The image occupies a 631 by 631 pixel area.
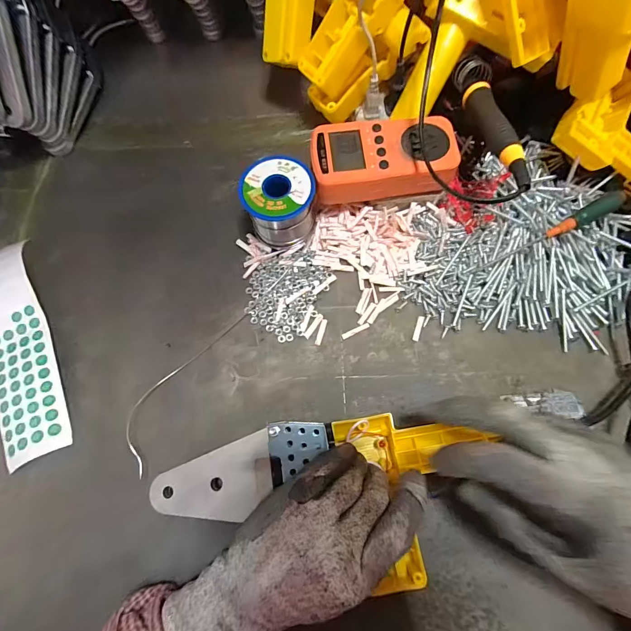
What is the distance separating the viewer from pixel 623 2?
0.747 feet

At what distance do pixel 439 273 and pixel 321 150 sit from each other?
0.155 m

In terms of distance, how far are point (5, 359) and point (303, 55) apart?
1.317 ft

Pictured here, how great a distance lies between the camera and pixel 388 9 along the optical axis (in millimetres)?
301

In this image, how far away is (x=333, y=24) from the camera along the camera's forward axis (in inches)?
12.89

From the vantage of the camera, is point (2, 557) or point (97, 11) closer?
point (2, 557)

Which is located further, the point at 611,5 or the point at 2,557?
the point at 2,557

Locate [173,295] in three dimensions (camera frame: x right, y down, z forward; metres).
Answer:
(-0.136, -0.019, 0.328)

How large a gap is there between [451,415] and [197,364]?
0.216 meters

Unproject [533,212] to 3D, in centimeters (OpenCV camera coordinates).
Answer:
(20.8, -9.8, 32.6)

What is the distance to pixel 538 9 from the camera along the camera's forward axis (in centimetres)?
27.1

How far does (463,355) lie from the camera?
1.022 ft

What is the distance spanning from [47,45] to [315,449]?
0.472 m

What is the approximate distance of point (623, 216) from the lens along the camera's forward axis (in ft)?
1.081

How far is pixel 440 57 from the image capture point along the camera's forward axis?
31.3cm

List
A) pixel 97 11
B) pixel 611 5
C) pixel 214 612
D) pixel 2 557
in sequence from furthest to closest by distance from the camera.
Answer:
pixel 97 11, pixel 2 557, pixel 611 5, pixel 214 612

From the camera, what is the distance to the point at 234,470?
0.846ft

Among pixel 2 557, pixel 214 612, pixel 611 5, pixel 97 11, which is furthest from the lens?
pixel 97 11

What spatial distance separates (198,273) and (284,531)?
0.235 m

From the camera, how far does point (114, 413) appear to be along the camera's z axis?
0.299 meters

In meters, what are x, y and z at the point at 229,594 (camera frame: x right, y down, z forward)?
(-0.054, 0.176, 0.217)

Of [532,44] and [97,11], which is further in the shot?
[97,11]

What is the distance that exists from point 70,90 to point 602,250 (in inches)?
22.59
